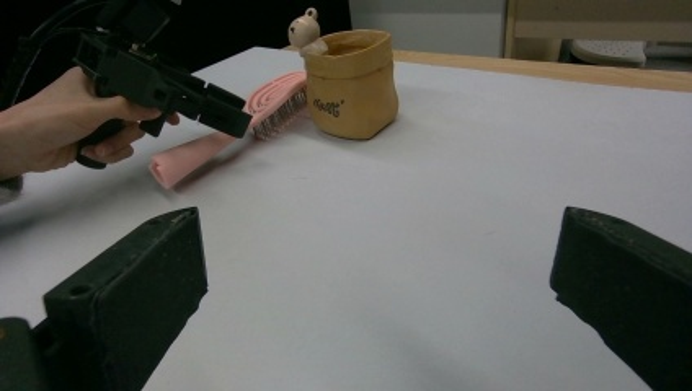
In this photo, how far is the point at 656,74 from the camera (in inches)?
13.66

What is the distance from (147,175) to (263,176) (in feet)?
0.43

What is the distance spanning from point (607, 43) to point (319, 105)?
1854 mm

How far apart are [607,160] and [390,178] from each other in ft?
0.47

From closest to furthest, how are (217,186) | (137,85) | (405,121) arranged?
(137,85), (217,186), (405,121)

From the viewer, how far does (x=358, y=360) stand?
0.16 metres

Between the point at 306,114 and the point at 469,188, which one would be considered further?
the point at 306,114

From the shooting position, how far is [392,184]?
258 millimetres

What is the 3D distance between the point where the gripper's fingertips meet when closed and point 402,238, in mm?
105

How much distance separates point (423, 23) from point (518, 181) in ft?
4.90

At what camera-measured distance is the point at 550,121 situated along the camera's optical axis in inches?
11.19

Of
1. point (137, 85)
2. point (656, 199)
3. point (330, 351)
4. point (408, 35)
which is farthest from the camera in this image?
point (408, 35)

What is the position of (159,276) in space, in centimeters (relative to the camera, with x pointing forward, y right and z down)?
(7.1, -3.7, 1.6)

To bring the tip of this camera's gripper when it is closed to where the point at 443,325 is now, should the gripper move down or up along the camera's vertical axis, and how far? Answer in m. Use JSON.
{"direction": "down", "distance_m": 0.054}

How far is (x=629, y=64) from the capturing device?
4.895 feet

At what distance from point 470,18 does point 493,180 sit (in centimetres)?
138.0

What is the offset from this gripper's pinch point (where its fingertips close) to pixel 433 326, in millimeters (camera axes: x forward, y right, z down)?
(52, 32, 55)

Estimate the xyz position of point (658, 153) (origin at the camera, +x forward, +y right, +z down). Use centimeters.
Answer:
(22.8, 20.3, -2.7)

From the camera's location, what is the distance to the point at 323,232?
0.759 ft

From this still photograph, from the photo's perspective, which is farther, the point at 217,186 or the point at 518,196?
the point at 217,186

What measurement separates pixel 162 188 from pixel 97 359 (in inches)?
11.39

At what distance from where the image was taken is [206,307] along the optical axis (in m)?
0.20

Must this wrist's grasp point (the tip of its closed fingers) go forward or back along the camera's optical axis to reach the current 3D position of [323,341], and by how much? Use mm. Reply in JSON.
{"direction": "forward", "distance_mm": 57}

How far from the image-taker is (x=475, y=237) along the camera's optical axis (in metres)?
0.20

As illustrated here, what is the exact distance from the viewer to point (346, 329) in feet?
0.56

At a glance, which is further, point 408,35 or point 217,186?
point 408,35

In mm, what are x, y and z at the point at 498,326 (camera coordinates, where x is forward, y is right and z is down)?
(158, 69, 59)
